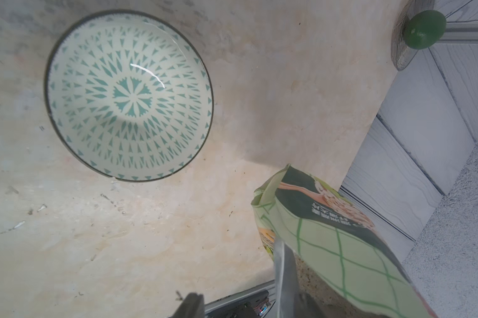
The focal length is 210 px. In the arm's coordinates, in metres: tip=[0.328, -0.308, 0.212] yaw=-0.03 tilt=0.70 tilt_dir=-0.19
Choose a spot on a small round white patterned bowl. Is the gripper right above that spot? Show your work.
Small round white patterned bowl: at (129, 99)
Where the gripper would land: (140, 170)
Error right in the image ~ 0.016 m (measured parallel to the ground, though from here the point appears left of the landing spot)
Error up in the image ~ 0.047 m
Image right, in the arm's axes = (cos(yaw), sin(yaw)) = (cos(-0.03), sin(-0.03)) = (1.000, -0.030)
Image up, in the arm's axes = (-sin(yaw), cos(yaw)) = (0.030, 1.000)
Move = error right * image right + error up * image up = 0.016 * (1.000, -0.030) + 0.047 * (0.030, 1.000) = (0.017, 0.047) m
New position = tip + move = (0.328, -0.308) + (0.017, 0.047) = (0.345, -0.261) m
Length of the move = sqrt(0.017**2 + 0.047**2) = 0.050 m
Lined up (within 0.02 m)? 0.050 >= 0.02, so no
